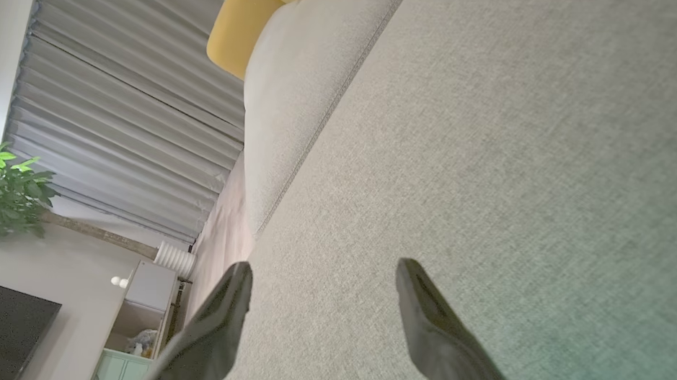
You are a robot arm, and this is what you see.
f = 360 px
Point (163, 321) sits two hundred sixty centimetres from the camera.
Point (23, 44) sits three hundred seven centimetres from the camera.
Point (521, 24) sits twenty centimetres from the camera.
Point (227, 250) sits two hundred forty-seven centimetres from the camera.
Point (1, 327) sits two hundred seven centimetres from the camera.
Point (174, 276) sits three hundred two centimetres from the camera.
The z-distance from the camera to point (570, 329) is twelve centimetres.
